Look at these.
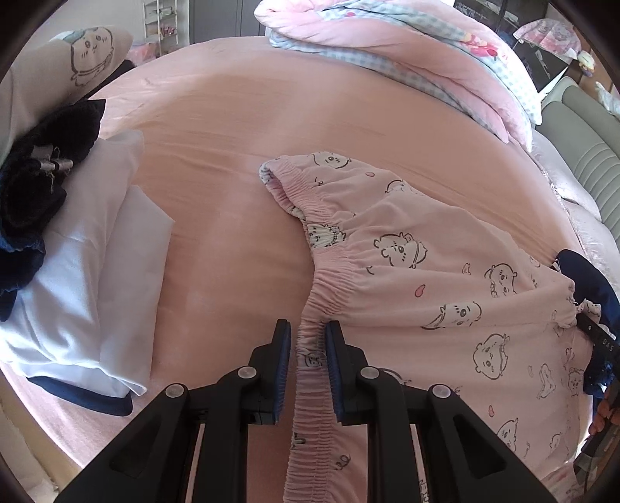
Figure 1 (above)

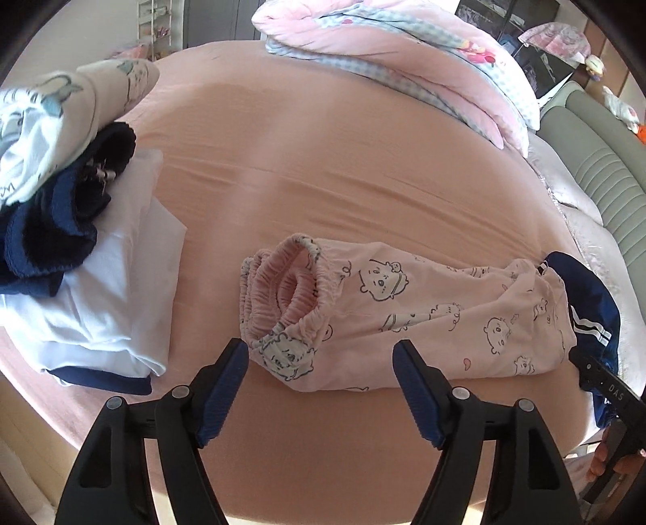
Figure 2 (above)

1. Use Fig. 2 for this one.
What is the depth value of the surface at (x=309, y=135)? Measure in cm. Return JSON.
{"answer_cm": 31.0}
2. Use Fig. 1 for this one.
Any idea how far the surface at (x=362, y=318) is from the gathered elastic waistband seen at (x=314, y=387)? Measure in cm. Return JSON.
{"answer_cm": 5.1}
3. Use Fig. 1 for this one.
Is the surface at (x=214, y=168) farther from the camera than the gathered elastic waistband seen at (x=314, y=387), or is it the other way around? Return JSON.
{"answer": "surface at (x=214, y=168)"}
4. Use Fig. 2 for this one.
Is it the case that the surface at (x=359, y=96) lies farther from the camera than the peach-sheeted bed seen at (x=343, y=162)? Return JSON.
{"answer": true}
